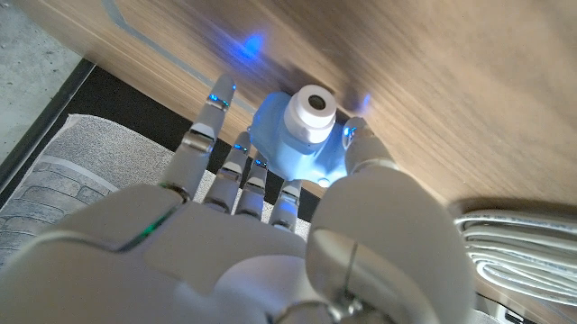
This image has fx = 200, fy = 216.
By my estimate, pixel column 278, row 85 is 16.3 cm from the camera.
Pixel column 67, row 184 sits 32.6 cm from the camera.
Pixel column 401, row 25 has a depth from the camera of 8.3 cm.
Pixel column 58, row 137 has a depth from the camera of 27.9 cm.
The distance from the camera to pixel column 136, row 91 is 40.6 cm.
